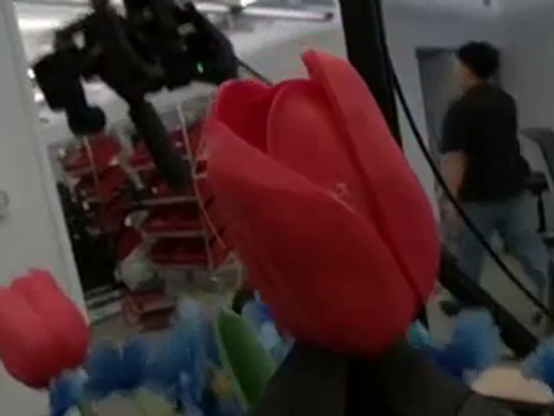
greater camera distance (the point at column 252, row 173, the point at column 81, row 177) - the point at column 81, row 177
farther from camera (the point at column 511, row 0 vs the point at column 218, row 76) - the point at column 511, row 0
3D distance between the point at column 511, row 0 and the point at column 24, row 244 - 486 cm
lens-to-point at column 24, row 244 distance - 274 cm
